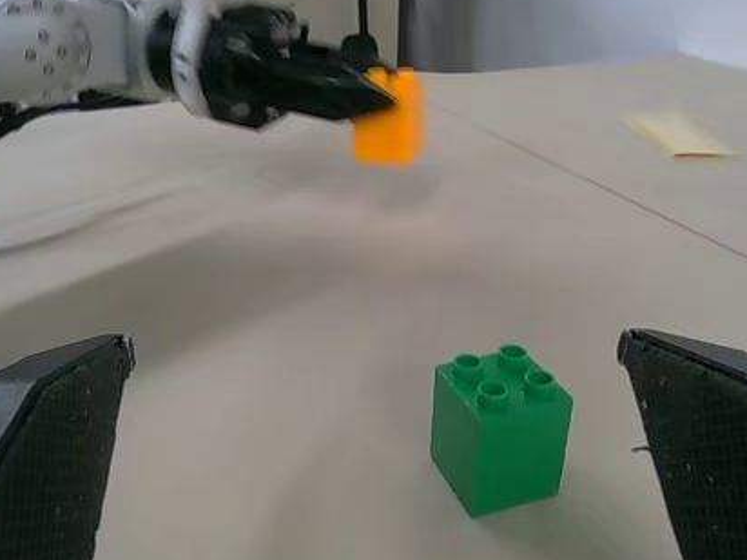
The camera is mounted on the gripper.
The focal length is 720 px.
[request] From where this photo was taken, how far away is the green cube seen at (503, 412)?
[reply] That's 208 mm.
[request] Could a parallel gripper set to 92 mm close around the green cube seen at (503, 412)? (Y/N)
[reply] Y
